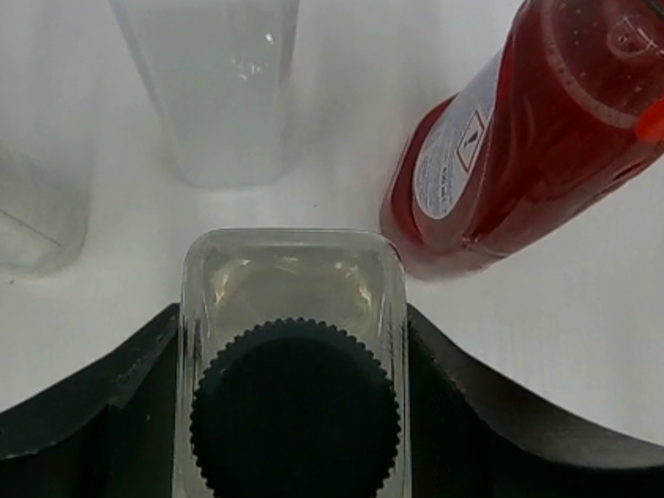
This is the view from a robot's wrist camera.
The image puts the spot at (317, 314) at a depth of 11.9 cm.
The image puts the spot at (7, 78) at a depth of 28.6 cm.
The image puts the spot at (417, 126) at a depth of 28.2 cm.
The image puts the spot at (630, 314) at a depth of 30.2 cm.
